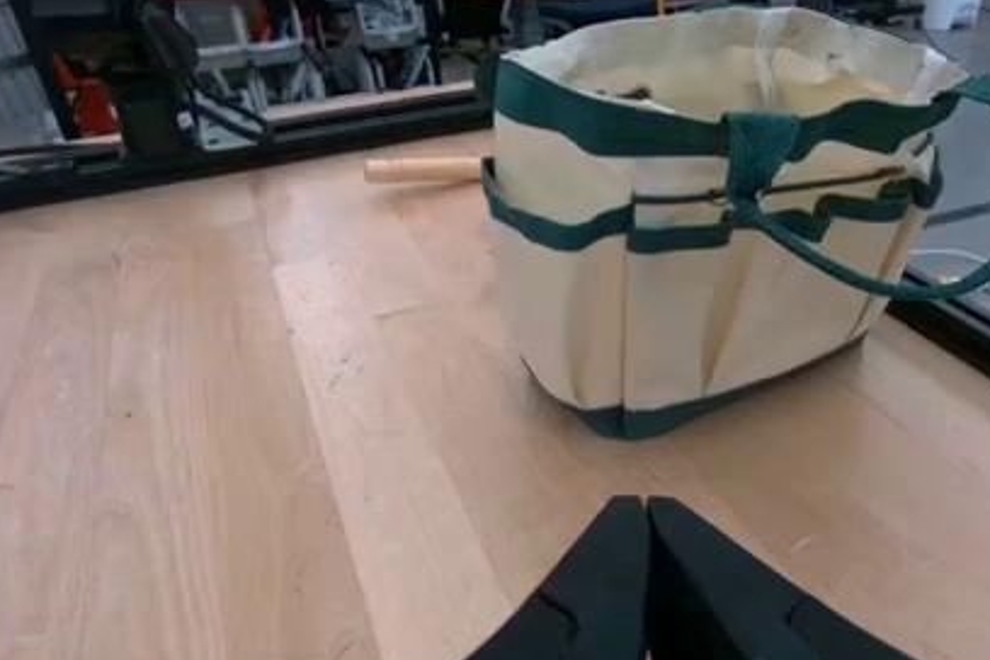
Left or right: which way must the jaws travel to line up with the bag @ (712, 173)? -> Right
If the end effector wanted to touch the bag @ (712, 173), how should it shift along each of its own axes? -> 0.040 metres to the right / 0.032 metres up / 0.174 metres forward
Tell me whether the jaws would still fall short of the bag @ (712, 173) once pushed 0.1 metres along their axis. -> Yep
